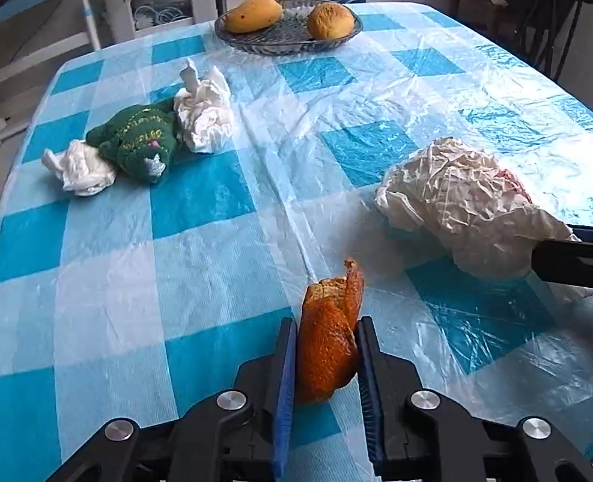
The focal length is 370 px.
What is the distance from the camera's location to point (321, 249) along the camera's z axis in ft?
0.548

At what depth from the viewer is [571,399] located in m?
0.110

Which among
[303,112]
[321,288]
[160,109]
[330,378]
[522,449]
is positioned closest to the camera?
[522,449]

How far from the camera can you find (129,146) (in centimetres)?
19.0

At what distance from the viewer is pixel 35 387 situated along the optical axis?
4.76 inches

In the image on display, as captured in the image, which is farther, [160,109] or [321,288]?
[160,109]

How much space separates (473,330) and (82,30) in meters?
1.421

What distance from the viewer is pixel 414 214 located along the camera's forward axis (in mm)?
149

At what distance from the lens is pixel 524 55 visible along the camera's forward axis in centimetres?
102.8

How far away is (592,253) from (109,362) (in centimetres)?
19.6

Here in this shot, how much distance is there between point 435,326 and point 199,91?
181 mm

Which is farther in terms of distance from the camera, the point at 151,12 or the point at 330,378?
the point at 151,12

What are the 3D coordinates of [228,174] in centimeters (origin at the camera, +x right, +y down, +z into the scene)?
(-3.8, -3.7, 20.1)

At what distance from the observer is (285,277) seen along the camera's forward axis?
0.157m

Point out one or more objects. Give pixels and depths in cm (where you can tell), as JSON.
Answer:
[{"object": "glass bowl", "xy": [286, 45]}, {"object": "orange peel", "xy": [332, 309], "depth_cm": 11.6}, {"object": "checked table", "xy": [199, 195], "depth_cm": 19.1}]

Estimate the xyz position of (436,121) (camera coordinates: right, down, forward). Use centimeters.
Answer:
(9.6, -8.3, 23.3)

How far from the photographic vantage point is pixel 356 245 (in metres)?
0.168

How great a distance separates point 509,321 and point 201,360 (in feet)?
0.419
